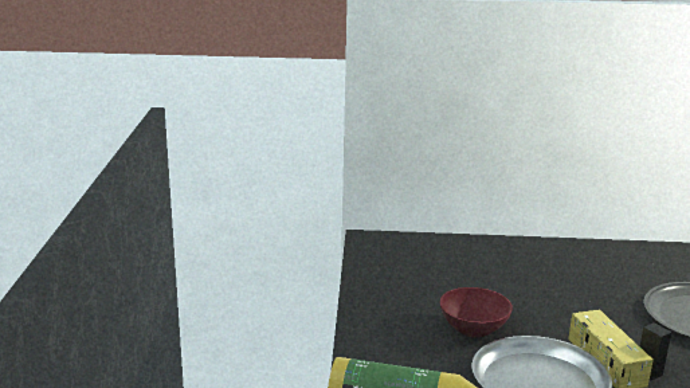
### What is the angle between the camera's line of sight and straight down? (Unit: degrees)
67°.

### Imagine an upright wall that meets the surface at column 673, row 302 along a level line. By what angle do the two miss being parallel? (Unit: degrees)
88°.

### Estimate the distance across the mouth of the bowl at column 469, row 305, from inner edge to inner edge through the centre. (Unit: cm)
8cm.

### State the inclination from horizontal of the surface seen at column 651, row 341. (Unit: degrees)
90°.

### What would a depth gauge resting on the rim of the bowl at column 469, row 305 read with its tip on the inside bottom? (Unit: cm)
3cm.

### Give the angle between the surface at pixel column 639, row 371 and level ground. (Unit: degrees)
90°.

